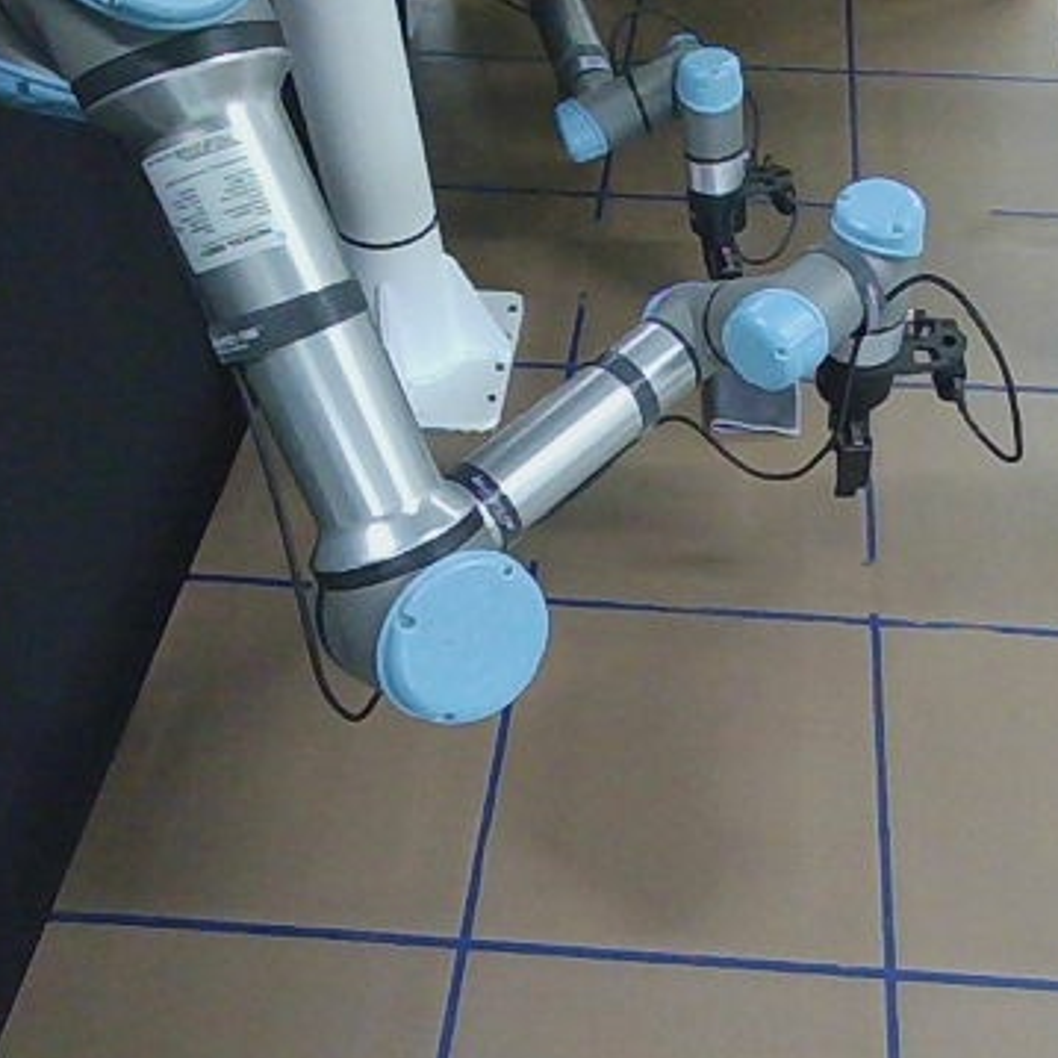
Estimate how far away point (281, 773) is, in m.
1.127
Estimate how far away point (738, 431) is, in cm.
140.7
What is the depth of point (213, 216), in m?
0.593
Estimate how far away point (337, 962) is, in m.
1.011
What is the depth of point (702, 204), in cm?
138.4
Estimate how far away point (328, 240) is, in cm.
62.8
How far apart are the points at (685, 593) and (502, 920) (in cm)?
43.1
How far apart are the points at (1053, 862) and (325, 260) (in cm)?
84.7
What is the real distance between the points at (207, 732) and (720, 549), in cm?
60.5
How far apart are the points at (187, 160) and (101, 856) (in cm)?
74.2
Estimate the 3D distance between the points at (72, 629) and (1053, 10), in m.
2.020
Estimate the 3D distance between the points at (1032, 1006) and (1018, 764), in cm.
25.2
